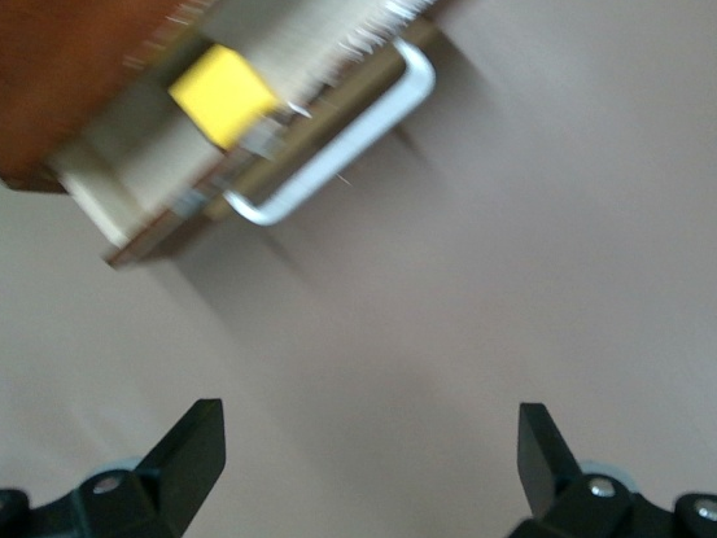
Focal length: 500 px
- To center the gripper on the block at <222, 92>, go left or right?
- Left, I think.
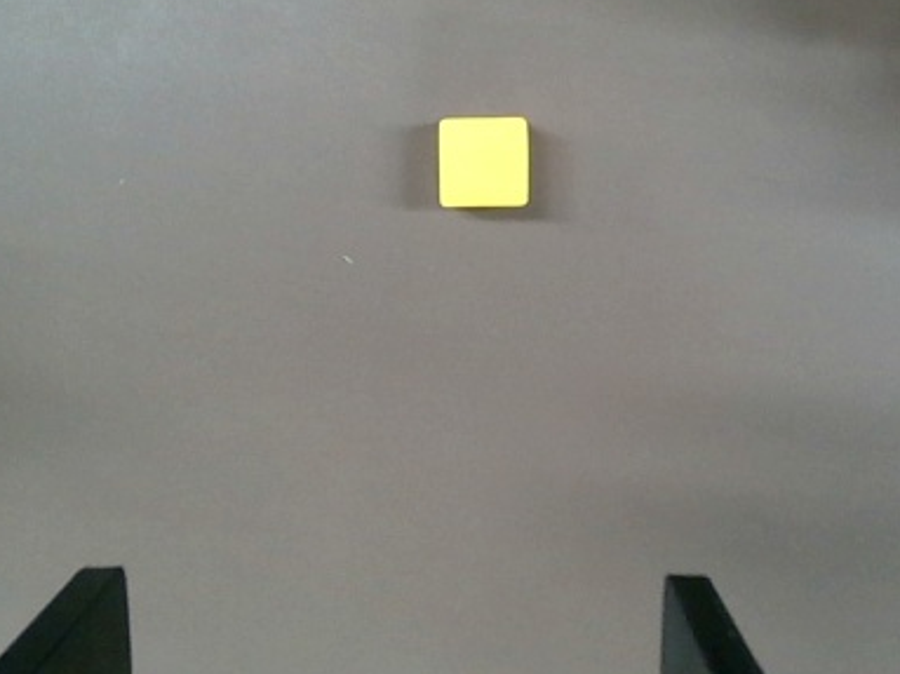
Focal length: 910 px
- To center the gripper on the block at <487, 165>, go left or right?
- Right, I think.
